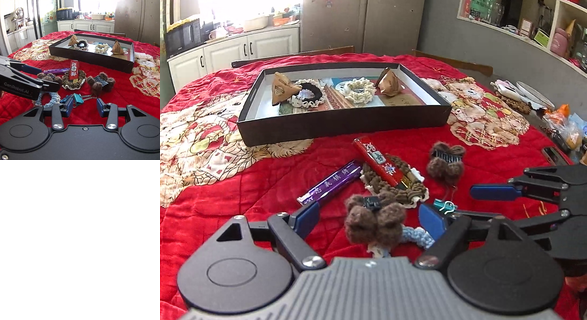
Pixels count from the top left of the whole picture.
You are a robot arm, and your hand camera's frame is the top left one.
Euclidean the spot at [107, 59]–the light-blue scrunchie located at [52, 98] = 18cm
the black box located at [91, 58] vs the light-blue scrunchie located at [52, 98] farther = the black box
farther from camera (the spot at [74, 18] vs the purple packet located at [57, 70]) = the spot at [74, 18]
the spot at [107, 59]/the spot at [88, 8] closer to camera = the spot at [107, 59]
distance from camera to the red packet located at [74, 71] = 24cm
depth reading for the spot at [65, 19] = 174cm
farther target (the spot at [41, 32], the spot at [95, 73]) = the spot at [41, 32]
